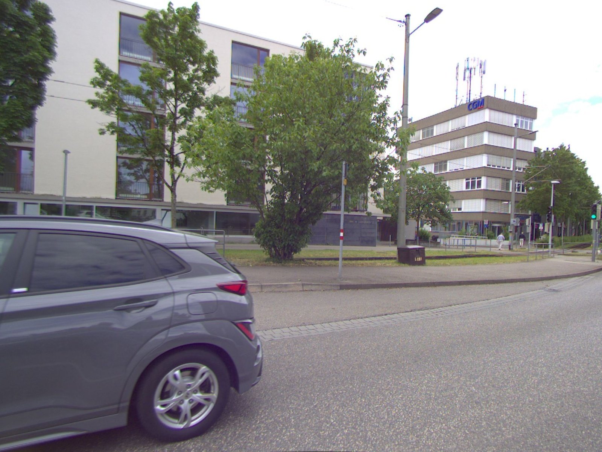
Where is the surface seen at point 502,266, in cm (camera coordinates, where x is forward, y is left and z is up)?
(1365, -765, -149)

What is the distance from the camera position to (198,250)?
332cm

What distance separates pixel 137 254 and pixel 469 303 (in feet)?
24.1

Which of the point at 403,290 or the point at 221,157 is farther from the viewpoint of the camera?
the point at 221,157

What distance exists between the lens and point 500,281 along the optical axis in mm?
10886

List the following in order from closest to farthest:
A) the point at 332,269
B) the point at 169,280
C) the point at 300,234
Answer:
the point at 169,280 → the point at 332,269 → the point at 300,234

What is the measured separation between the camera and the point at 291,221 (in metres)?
12.0

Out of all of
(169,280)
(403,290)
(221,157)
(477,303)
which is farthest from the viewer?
(221,157)

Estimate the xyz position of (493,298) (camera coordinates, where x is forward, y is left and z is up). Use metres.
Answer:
(8.50, -4.54, -1.65)

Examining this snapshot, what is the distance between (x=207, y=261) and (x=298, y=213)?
902 centimetres

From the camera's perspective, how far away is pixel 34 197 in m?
20.1

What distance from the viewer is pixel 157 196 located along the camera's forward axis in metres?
23.6

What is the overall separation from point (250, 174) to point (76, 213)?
49.7 metres

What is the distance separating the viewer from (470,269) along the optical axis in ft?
41.3

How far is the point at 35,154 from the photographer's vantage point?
2097 centimetres

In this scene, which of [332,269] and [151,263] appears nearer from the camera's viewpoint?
[151,263]

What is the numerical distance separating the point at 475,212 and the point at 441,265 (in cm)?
4848

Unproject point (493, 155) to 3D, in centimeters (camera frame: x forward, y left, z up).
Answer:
(5637, -3012, 1052)

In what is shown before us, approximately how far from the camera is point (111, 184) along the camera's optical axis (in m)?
22.4

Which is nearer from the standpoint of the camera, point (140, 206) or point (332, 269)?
point (332, 269)

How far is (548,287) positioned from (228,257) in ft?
34.8

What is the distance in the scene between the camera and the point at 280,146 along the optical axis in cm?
981

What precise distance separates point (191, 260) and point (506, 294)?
8.54 m
